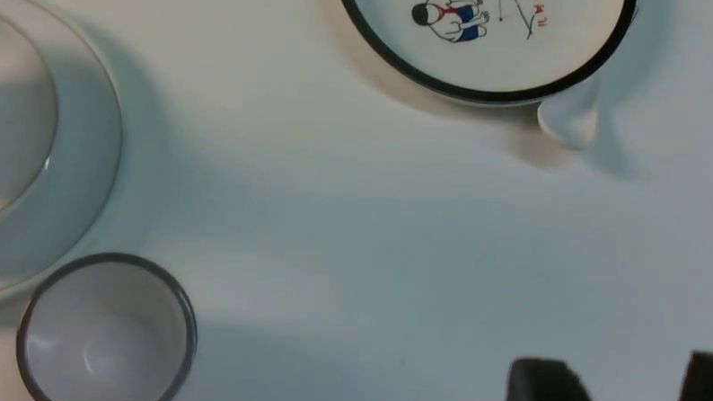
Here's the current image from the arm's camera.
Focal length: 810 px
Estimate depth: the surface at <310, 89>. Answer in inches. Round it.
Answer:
Depth: 19 inches.
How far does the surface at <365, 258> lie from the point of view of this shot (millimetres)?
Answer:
Roughly 464 millimetres.
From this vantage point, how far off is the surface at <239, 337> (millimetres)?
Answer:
442 millimetres or so.
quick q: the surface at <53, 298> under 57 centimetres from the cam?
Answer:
Yep
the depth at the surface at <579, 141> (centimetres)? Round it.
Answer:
49 centimetres.
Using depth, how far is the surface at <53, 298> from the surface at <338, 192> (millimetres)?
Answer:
Roughly 174 millimetres.
